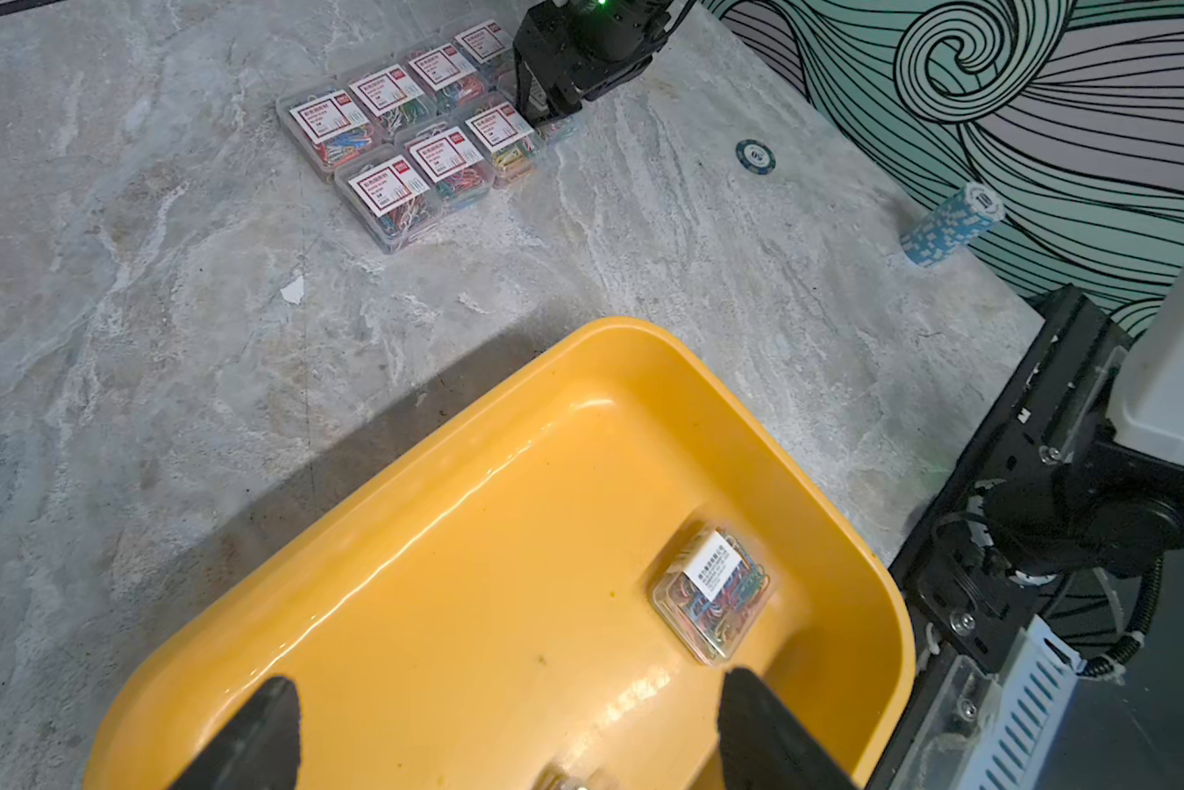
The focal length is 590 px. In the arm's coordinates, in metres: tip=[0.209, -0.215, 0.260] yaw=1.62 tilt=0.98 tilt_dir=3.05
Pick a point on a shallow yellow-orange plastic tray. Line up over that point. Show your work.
Shallow yellow-orange plastic tray: pixel (481, 655)
Going straight down, the gripper lands at: (411, 699)
Error right in the picture ≈ 0.036 m
Error up in the picture ≈ 0.019 m
Picture right, in the arm's axes = (cos(yaw), sin(yaw)) = (cos(1.62), sin(1.62)) = (-0.049, 0.999)
Picture up, in the arm's axes = (-sin(yaw), cos(yaw)) = (-0.999, -0.049)
Move = error right × picture right + error up × picture up = 0.036 × (-0.049, 0.999) + 0.019 × (-0.999, -0.049) = (-0.021, 0.035) m
Goal = tip + move = (0.209, -0.215) + (-0.021, 0.035) = (0.188, -0.180) m
Distance to move = √((-0.021)² + 0.035²) = 0.041 m
Lined up to begin with (within 0.02 m)? 0.041 ≥ 0.02, so no
